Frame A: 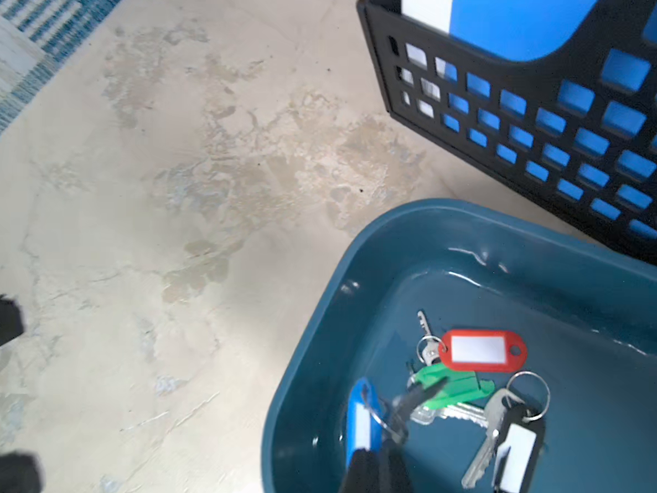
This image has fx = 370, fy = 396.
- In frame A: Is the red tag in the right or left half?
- Right.
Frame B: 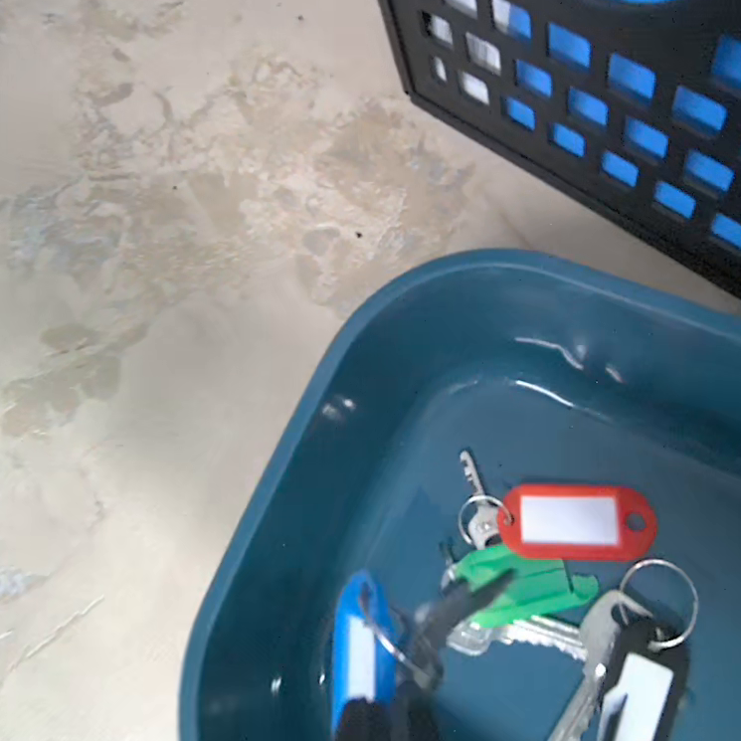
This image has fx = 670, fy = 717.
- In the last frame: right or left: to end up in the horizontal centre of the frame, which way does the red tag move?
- Left.
